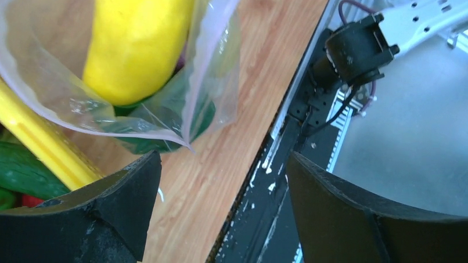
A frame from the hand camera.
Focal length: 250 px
The long yellow fruit at (144,11) has a depth from the camera of 14.8 cm.
With the gripper as reference, the long yellow fruit at (144,11) sits to the left.
